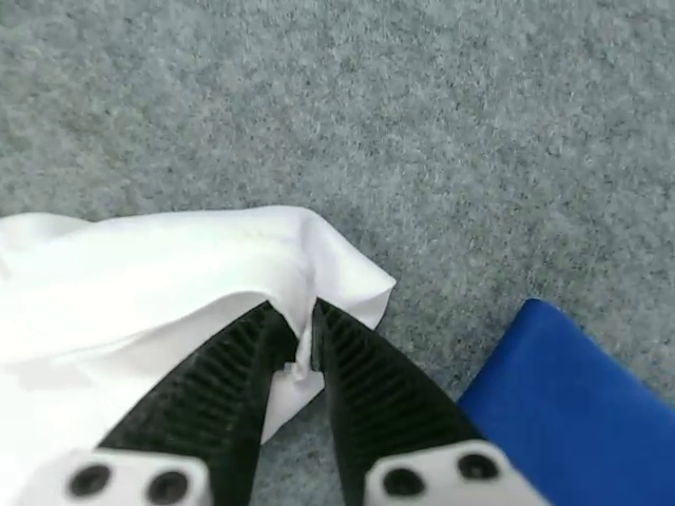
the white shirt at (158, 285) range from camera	12.9 cm
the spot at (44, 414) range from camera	12.2 cm
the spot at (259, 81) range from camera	15.0 cm
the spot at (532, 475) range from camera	13.2 cm
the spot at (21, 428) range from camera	12.1 cm
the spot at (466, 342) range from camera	15.6 cm
